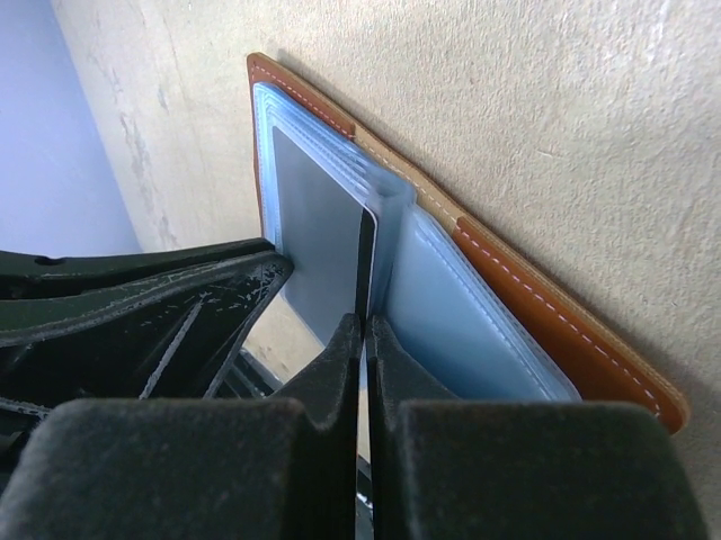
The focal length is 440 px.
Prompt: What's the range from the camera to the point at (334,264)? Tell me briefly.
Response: About 14.4 centimetres.

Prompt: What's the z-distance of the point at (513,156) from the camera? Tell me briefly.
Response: Roughly 9.3 centimetres from the viewpoint.

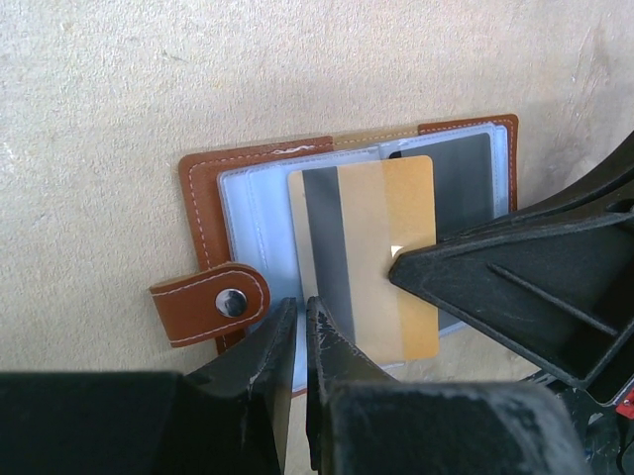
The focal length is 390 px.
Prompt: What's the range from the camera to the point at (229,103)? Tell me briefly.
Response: About 13.2 centimetres.

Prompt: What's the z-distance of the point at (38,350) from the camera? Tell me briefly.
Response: Roughly 11.9 centimetres from the viewpoint.

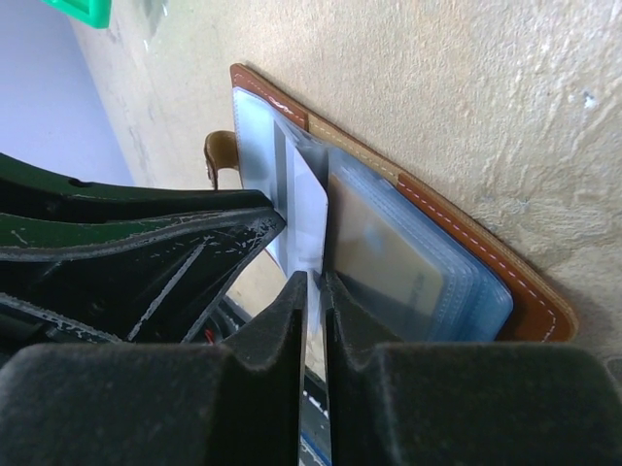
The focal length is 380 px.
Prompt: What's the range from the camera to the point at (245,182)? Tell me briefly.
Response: About 19.0 centimetres.

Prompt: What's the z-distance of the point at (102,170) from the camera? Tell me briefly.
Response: Roughly 66.0 centimetres from the viewpoint.

